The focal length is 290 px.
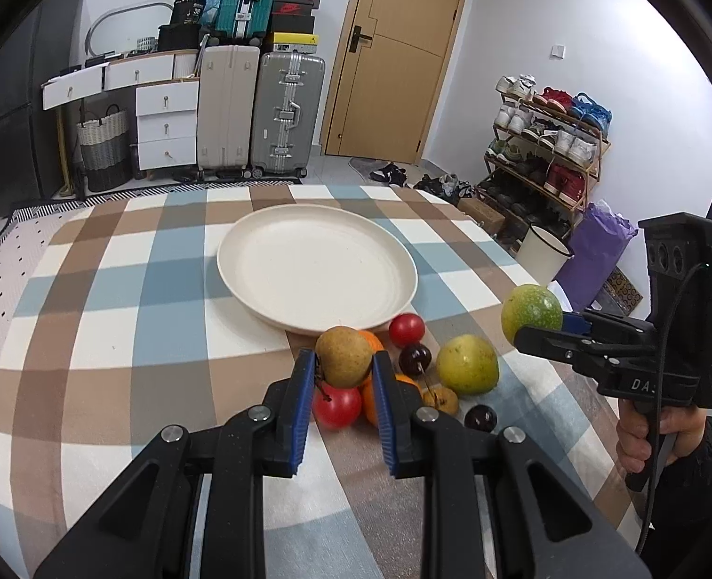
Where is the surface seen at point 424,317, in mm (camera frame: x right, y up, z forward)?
(69, -28, 286)

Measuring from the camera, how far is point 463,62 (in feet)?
5.960

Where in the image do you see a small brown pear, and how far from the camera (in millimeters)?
[343, 356], 116 millimeters

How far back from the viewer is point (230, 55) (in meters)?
0.990

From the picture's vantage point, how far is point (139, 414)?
146mm

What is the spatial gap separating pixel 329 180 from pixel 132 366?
5.771 feet

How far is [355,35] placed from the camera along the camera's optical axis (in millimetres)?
1512

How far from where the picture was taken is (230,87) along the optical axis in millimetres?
1127

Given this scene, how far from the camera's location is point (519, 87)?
1.156m

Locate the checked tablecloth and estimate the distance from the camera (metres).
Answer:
(116, 346), 0.175 metres

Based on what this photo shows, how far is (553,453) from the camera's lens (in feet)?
0.613

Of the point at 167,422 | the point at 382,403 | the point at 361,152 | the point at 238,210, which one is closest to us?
the point at 382,403

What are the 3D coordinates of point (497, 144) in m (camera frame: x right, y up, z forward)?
(0.891, 0.888, 1.484)

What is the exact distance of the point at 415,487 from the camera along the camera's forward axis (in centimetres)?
15.8

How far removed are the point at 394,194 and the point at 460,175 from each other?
206.4 centimetres

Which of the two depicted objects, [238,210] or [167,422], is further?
[238,210]

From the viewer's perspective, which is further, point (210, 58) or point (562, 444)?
point (210, 58)

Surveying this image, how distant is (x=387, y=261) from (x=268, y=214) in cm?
15.1

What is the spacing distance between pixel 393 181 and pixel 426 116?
1.049 metres
